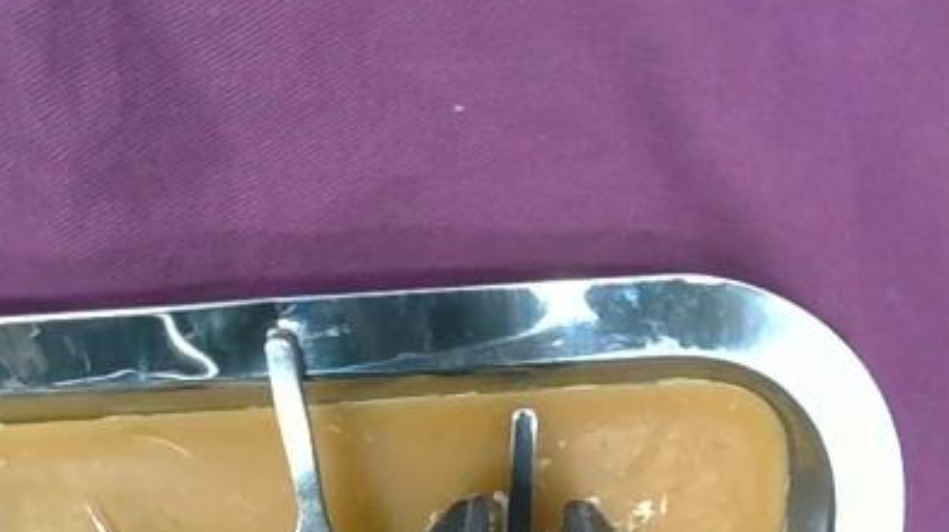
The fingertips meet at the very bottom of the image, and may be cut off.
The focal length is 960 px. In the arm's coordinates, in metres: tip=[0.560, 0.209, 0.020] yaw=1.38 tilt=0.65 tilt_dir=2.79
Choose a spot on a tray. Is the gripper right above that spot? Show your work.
Tray: pixel (398, 344)
Going straight down, the gripper lands at: (523, 522)
Error right in the image ≈ -0.018 m
Error up in the image ≈ 0.030 m
Image right, in the arm's axes = (cos(yaw), sin(yaw)) = (cos(1.38), sin(1.38)) = (0.190, 0.982)
Image up, in the arm's axes = (-sin(yaw), cos(yaw)) = (-0.982, 0.190)
Move = error right × image right + error up × image up = -0.018 × (0.190, 0.982) + 0.030 × (-0.982, 0.190) = (-0.033, -0.012) m
Goal = tip + move = (0.560, 0.209) + (-0.033, -0.012) = (0.527, 0.197) m
Distance to move = √((-0.033)² + (-0.012)²) = 0.035 m
Lined up (within 0.02 m)? 0.035 ≥ 0.02, so no
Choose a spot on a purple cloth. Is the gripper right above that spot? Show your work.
Purple cloth: pixel (945, 90)
Going straight down, the gripper lands at: (523, 522)
Error right in the image ≈ 0.064 m
Error up in the image ≈ 0.065 m
Image right, in the arm's axes = (cos(yaw), sin(yaw)) = (cos(1.38), sin(1.38)) = (0.190, 0.982)
Image up, in the arm's axes = (-sin(yaw), cos(yaw)) = (-0.982, 0.190)
Move = error right × image right + error up × image up = 0.064 × (0.190, 0.982) + 0.065 × (-0.982, 0.190) = (-0.052, 0.075) m
Goal = tip + move = (0.560, 0.209) + (-0.052, 0.075) = (0.508, 0.284) m
Distance to move = √((-0.052)² + 0.075²) = 0.091 m
Lined up (within 0.02 m)? 0.091 ≥ 0.02, so no
